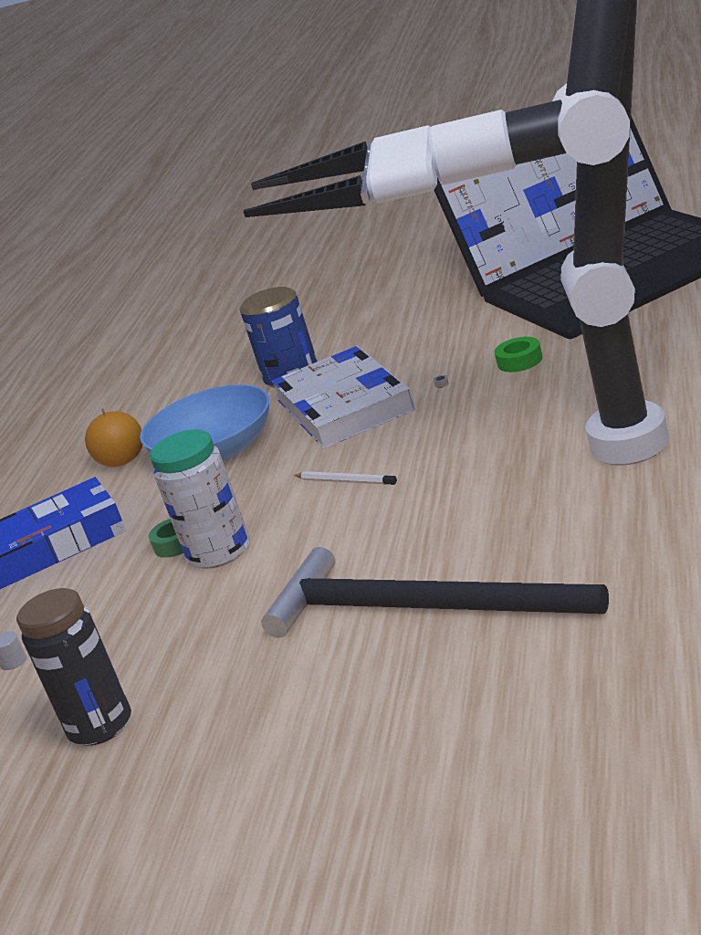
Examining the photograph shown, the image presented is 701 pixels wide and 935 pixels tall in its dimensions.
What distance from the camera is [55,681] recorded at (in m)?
1.230

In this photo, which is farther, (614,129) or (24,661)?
(24,661)

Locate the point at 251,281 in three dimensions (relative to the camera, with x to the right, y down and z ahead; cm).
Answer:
(-15.2, -28.4, 221.2)

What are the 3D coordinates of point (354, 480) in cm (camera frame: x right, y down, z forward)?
(0.4, 1.4, 155.4)

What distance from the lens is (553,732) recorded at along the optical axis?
1.119 m

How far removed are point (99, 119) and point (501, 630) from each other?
2.603 meters

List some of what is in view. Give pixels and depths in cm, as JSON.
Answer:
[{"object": "hammer", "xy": [422, 594], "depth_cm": 129.8}, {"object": "cylinder", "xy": [11, 651], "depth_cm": 140.8}]

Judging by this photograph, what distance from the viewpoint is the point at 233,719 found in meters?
1.246

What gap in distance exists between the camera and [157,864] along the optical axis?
3.644 ft

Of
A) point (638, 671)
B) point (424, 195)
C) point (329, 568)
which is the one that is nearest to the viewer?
point (638, 671)

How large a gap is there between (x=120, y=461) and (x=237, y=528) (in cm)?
31.4

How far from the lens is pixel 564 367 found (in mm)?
1666

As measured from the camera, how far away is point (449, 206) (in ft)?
6.176

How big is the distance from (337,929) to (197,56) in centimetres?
326.5

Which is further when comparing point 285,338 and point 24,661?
point 285,338

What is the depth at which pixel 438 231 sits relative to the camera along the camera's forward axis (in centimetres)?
218.1

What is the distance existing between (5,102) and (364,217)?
210.1 centimetres

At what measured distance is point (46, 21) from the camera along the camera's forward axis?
5.270 m
